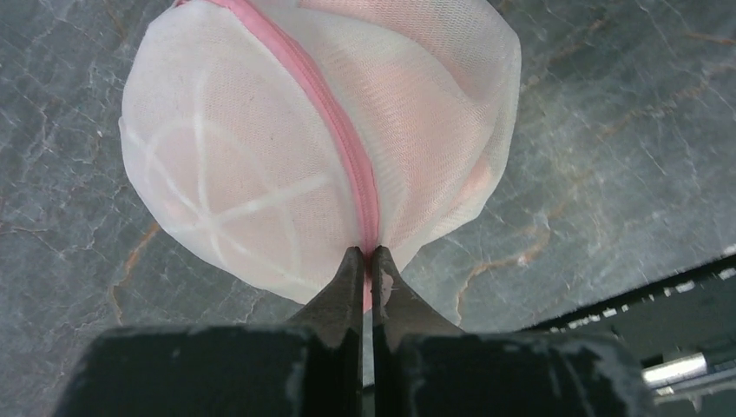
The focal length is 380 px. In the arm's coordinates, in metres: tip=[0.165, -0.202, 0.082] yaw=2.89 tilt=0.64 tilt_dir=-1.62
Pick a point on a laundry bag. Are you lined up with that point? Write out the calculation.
Laundry bag: at (318, 117)
Spot straight below the gripper: (388, 209)
Offset right in the picture ≈ -0.018 m
Offset up in the picture ≈ 0.054 m
Picture right, in the arm's axes = (cos(yaw), sin(yaw)) = (cos(2.89), sin(2.89)) = (-0.969, 0.249)
Picture up, in the arm's axes = (-sin(yaw), cos(yaw)) = (-0.249, -0.969)
Move = offset right × picture right + offset up × picture up = -0.018 × (-0.969, 0.249) + 0.054 × (-0.249, -0.969) = (0.004, -0.057) m
Target = tip + move = (0.165, -0.202) + (0.004, -0.057) = (0.169, -0.259) m
Length of the move = √(0.004² + (-0.057)²) = 0.057 m
Lined up (within 0.02 m)? 0.057 ≥ 0.02, so no
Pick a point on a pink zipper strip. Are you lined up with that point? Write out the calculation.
Pink zipper strip: at (282, 45)
Spot straight below the gripper: (388, 209)
Offset right in the picture ≈ -0.031 m
Offset up in the picture ≈ 0.079 m
Picture right, in the arm's axes = (cos(yaw), sin(yaw)) = (cos(2.89), sin(2.89)) = (-0.969, 0.249)
Picture up, in the arm's axes = (-sin(yaw), cos(yaw)) = (-0.249, -0.969)
Move = offset right × picture right + offset up × picture up = -0.031 × (-0.969, 0.249) + 0.079 × (-0.249, -0.969) = (0.010, -0.084) m
Target = tip + move = (0.165, -0.202) + (0.010, -0.084) = (0.175, -0.286) m
Length of the move = √(0.010² + (-0.084)²) = 0.085 m
Lined up (within 0.02 m)? 0.085 ≥ 0.02, so no
